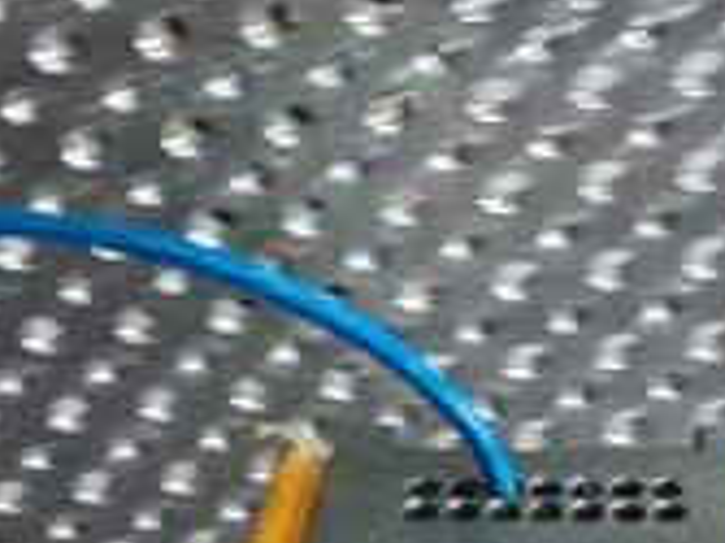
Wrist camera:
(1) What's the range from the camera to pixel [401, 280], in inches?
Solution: about 10.8 inches
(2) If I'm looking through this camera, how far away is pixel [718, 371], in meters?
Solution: about 0.275 meters
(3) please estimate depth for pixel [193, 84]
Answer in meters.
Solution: about 0.259 meters
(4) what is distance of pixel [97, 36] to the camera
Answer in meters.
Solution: about 0.257 meters
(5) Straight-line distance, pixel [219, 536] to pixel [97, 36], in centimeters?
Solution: about 12.0 centimeters
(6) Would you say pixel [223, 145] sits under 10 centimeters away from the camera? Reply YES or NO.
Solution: NO
